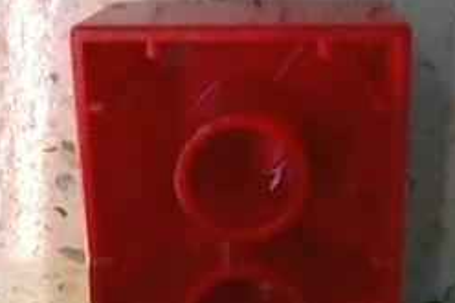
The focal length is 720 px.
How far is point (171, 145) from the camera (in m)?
0.079
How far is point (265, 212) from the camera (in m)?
0.074
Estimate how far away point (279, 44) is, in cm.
7.6
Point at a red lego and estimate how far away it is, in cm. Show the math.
Location: (241, 131)
Opposite edges: (90, 261), (400, 261)
Size in the image = 400 - 90 = 310 px
Actual size ≈ 3.3 cm
Distance from the camera = focal length · actual size / size in the image = 720 · 3.3 / 310 = 7.7 cm
